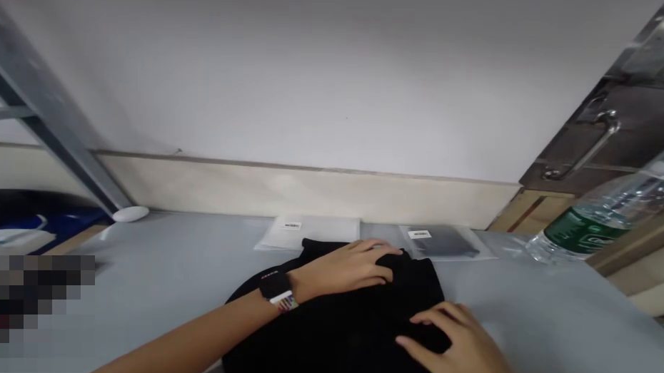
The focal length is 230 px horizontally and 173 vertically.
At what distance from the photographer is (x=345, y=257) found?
0.331m

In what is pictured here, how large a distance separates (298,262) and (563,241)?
55.0 centimetres

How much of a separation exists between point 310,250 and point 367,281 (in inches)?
5.87

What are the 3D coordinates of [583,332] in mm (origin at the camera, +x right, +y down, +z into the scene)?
(413, 319, 293)

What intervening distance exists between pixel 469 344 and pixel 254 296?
10.69 inches

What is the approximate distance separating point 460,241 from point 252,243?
18.78 inches

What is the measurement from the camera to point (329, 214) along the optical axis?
562 mm

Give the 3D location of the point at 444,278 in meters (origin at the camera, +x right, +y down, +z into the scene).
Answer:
(0.218, 0.237, 0.393)

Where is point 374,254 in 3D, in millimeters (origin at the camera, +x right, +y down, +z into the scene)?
(68, 145, 347)

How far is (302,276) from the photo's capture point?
0.300m

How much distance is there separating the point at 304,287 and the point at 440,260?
306mm

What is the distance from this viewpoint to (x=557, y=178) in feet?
1.805

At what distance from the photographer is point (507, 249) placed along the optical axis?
0.486m

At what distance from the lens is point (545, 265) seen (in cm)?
43.5

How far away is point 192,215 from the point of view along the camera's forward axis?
592 mm

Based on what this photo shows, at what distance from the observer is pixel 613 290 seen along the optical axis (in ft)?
1.247

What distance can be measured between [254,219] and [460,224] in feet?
1.739

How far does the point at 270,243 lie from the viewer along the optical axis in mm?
475
